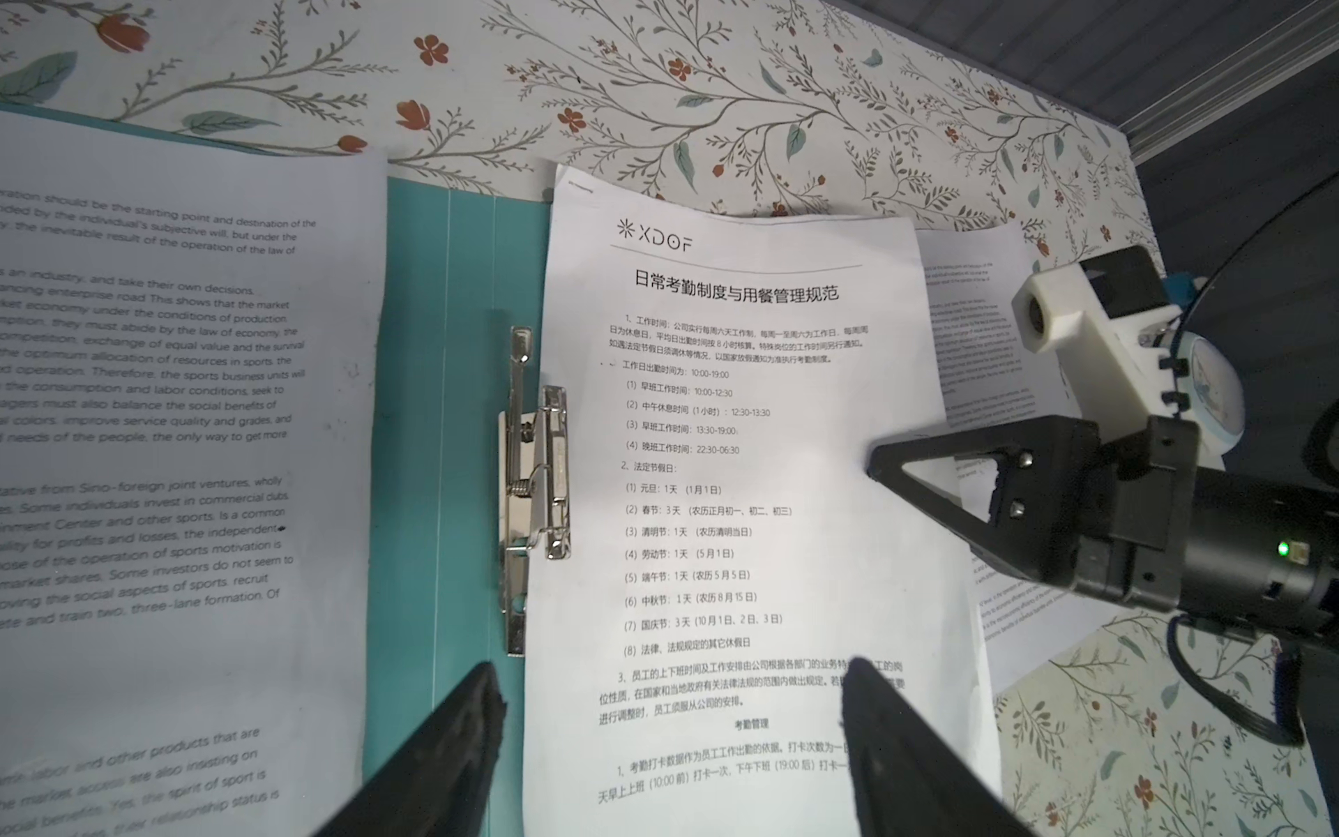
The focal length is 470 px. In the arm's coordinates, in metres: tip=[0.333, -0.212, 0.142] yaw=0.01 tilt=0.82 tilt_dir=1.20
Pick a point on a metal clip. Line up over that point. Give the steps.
Metal clip: at (532, 434)
Where the gripper would land: (560, 623)
Offset right in the picture ≈ -0.017 m
Offset up in the picture ≈ 0.076 m
Picture right, in the arm's axes = (cos(yaw), sin(yaw)) = (cos(0.01), sin(0.01)) = (1.000, 0.010)
Picture up, in the arm's axes = (-sin(yaw), cos(yaw)) = (-0.010, 1.000)
Move = offset right · picture right + offset up · picture up = -0.017 · (1.000, 0.010) + 0.076 · (-0.010, 1.000) = (-0.018, 0.076) m
Goal = tip + move = (0.333, -0.212) + (-0.018, 0.076) = (0.315, -0.136) m
Length of the move = √((-0.018)² + 0.076²) = 0.078 m
Lined up to begin with (within 0.02 m)? 0.078 ≥ 0.02, so no
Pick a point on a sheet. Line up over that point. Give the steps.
Sheet: at (192, 266)
Where the gripper would land: (560, 623)
Offset right in the picture ≈ -0.151 m
Offset up in the picture ≈ 0.130 m
Picture right, in the arm's axes = (cos(yaw), sin(yaw)) = (cos(0.01), sin(0.01)) = (1.000, 0.010)
Picture up, in the arm's axes = (-sin(yaw), cos(yaw)) = (-0.010, 1.000)
Move = offset right · picture right + offset up · picture up = -0.151 · (1.000, 0.010) + 0.130 · (-0.010, 1.000) = (-0.152, 0.128) m
Goal = tip + move = (0.333, -0.212) + (-0.152, 0.128) = (0.181, -0.084) m
Length of the move = √((-0.152)² + 0.128²) = 0.199 m
Lined up to begin with (within 0.02 m)? 0.199 ≥ 0.02, so no
